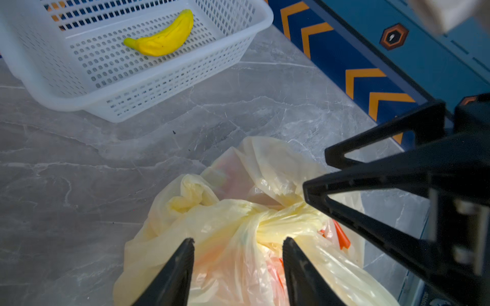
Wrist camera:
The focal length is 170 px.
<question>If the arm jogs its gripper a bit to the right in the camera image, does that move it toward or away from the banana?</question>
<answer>away from</answer>
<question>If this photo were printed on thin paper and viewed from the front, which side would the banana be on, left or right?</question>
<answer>left</answer>
